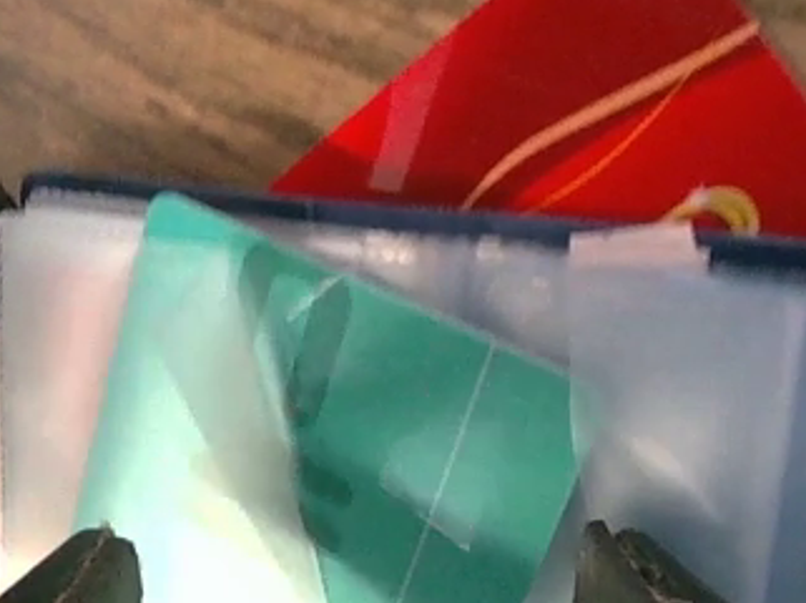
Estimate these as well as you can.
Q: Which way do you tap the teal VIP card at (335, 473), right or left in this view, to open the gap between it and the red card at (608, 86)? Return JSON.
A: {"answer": "left"}
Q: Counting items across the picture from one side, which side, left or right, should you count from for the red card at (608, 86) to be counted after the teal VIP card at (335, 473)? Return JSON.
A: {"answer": "left"}
